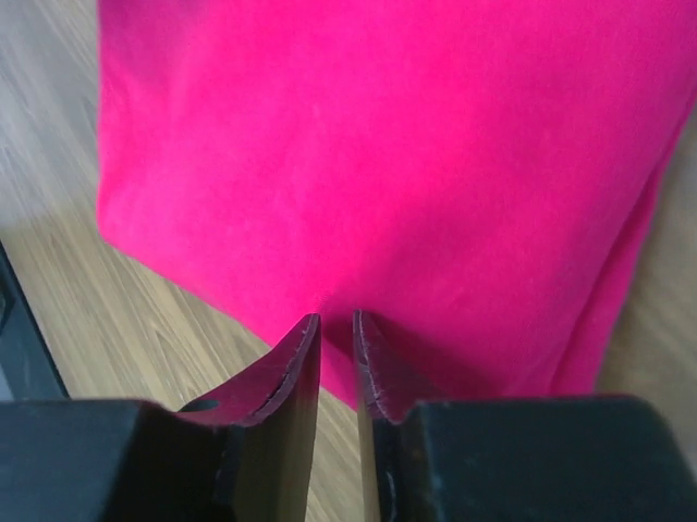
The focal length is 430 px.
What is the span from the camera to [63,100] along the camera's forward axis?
0.32 metres

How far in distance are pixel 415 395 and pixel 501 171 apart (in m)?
0.07

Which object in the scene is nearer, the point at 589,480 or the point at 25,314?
the point at 589,480

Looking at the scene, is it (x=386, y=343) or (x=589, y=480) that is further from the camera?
(x=386, y=343)

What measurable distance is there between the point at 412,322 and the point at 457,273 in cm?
2.3

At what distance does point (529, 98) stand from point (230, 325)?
18.6 centimetres

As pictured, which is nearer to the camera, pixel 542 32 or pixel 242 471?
pixel 242 471

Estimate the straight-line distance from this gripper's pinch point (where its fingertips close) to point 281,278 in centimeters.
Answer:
3.3

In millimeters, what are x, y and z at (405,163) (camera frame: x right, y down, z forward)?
(17, -31, 133)

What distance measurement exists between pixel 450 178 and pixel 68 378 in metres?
0.42

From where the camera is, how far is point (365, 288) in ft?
0.48

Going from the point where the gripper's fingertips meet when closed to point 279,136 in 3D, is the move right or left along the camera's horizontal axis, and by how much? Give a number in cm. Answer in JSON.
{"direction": "left", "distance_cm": 2.2}

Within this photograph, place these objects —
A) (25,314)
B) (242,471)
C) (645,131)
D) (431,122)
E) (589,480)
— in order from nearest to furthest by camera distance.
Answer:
(589,480), (242,471), (645,131), (431,122), (25,314)

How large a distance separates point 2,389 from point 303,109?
58.1 cm

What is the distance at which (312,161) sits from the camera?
0.509 ft

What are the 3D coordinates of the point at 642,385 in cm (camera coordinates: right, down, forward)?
(8.4, 3.5, 12.3)

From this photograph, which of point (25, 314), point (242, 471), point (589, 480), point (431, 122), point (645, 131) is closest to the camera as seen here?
point (589, 480)

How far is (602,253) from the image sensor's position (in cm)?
11.2

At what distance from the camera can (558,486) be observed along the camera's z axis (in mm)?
30

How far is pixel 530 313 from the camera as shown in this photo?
11.9 centimetres

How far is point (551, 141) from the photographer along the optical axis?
110 mm

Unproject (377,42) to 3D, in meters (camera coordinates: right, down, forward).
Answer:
(0.008, -0.069, 0.133)

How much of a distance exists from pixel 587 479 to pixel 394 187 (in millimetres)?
113

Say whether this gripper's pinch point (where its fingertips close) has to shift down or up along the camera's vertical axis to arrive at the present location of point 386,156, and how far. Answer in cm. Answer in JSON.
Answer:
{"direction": "up", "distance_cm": 5.4}

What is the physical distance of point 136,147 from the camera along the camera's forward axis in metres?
0.21

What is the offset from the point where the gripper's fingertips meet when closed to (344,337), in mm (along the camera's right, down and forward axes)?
(3, 7, 6)

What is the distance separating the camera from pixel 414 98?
0.422ft
